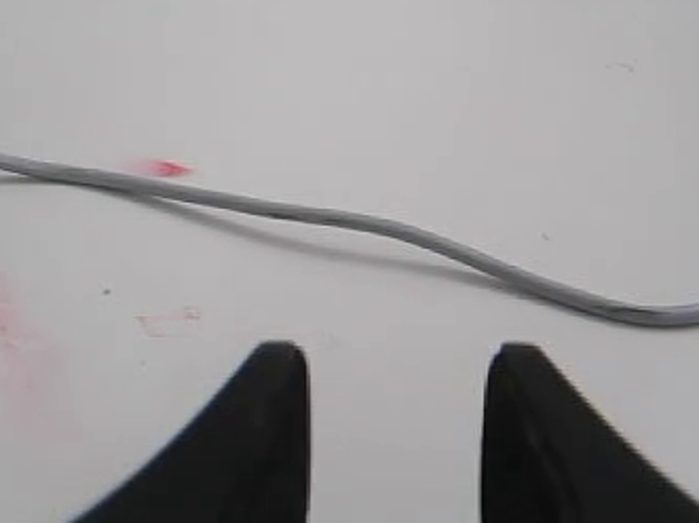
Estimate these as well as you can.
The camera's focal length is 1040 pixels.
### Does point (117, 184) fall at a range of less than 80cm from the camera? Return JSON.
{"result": true}

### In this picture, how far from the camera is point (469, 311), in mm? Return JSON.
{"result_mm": 400}

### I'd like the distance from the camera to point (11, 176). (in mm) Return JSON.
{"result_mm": 464}

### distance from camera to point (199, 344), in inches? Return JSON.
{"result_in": 15.0}

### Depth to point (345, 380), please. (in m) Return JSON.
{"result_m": 0.368}

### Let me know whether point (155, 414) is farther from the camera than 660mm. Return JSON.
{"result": false}

